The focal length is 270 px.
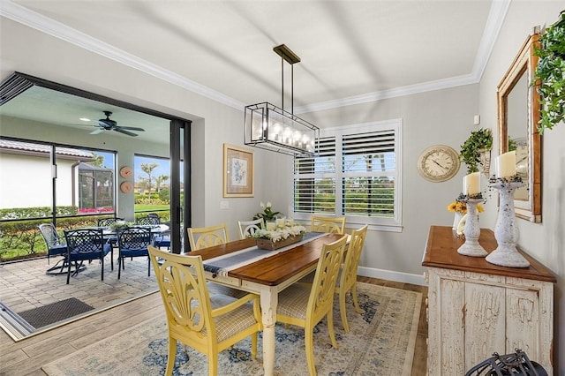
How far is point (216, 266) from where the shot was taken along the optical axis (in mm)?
2016

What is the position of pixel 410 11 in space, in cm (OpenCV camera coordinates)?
(103, -141, 215)

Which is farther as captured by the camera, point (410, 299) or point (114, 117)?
point (114, 117)

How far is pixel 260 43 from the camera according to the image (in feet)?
8.59

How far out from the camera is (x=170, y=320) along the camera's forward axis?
5.93 feet

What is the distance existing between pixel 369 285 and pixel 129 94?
376 cm

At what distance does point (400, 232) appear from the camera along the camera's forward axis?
12.6 feet

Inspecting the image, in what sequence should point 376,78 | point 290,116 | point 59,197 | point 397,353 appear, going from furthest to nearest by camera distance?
1. point 59,197
2. point 376,78
3. point 290,116
4. point 397,353

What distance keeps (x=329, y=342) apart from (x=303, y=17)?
108 inches

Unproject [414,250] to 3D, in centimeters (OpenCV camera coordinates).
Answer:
(183, 86, 374)

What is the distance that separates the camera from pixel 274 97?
4.11 metres

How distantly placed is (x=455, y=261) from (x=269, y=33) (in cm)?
232

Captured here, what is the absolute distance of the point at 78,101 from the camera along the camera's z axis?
4125 millimetres

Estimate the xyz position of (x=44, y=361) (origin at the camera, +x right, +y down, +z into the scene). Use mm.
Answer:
(-1861, 1357, 2107)

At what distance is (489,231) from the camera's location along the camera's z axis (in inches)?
95.9

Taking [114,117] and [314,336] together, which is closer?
[314,336]

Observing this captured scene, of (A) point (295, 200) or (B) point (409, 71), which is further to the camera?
(A) point (295, 200)

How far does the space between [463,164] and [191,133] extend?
3706mm

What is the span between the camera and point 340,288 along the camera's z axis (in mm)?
2451

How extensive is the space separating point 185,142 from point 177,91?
2.46ft

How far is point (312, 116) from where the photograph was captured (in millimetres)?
4559

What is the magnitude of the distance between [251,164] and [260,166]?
29cm

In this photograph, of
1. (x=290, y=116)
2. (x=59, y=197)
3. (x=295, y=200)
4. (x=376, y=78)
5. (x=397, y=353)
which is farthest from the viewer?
(x=59, y=197)
